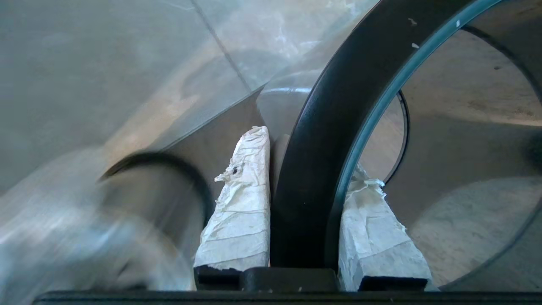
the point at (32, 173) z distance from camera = 52.7 centimetres
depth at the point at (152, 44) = 56.7 centimetres
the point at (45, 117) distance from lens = 52.9 centimetres
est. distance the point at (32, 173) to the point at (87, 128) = 13.3 centimetres
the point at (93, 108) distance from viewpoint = 54.3 centimetres
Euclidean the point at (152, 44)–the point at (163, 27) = 4.4 centimetres
